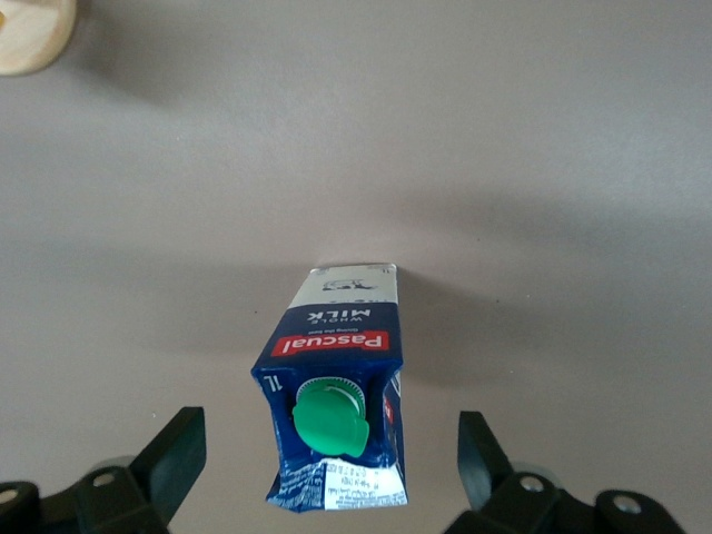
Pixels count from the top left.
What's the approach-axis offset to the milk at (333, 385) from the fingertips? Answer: 21 millimeters
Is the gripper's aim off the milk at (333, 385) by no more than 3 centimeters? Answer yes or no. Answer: yes
